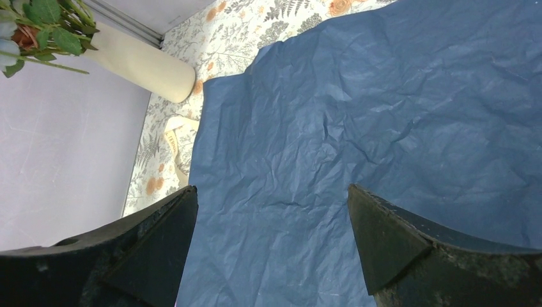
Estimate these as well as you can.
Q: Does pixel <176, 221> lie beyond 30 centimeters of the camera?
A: no
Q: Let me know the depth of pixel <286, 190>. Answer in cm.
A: I'd say 40.2 centimeters.
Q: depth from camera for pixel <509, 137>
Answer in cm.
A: 25.6 centimeters or so.
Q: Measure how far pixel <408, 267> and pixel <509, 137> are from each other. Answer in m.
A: I'd say 0.256 meters.
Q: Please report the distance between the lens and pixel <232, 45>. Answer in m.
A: Around 0.593 meters.
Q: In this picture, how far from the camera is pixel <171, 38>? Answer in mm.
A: That's 812 millimeters.
